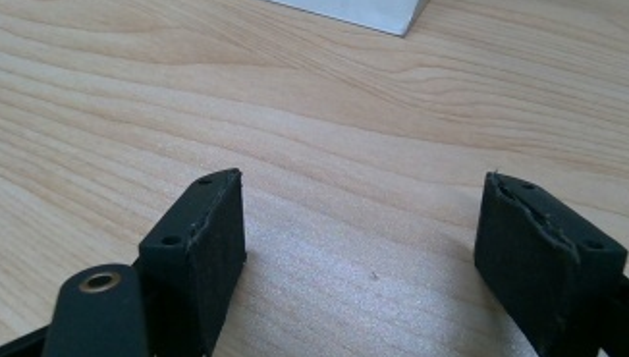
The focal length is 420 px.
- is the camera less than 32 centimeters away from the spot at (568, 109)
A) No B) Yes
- B) Yes
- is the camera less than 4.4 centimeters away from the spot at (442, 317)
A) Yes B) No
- B) No
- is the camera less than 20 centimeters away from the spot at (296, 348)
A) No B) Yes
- B) Yes
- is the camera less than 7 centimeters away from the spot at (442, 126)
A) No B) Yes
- A) No
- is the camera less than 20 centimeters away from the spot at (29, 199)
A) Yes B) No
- A) Yes
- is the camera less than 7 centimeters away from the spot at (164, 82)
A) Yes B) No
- B) No
